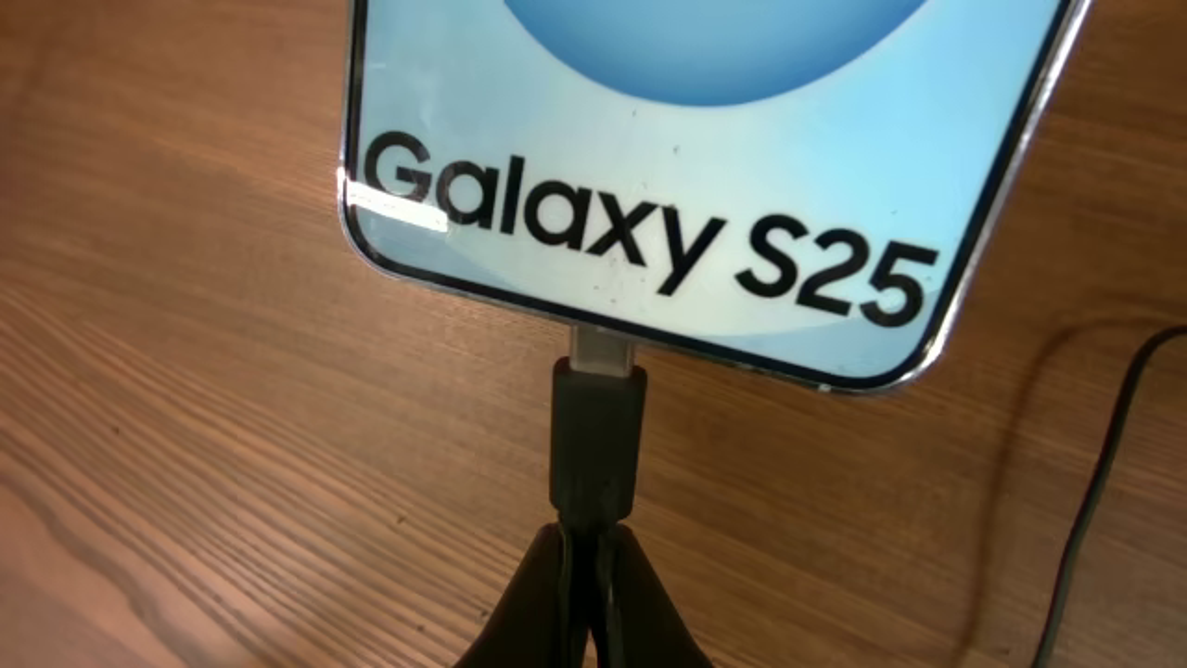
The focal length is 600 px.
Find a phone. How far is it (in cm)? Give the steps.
Pixel: (701, 175)
Edge pixels: (340, 195), (1002, 195)
Size in the image = 1002 - 340 = 662 px
Physical size ≈ 7.3 cm
Distance = focal length × physical size / size in the image = 600 × 7.3 / 662 = 6.6 cm
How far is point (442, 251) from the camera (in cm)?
7.3
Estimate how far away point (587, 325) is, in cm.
7.3
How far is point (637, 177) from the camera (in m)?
0.066
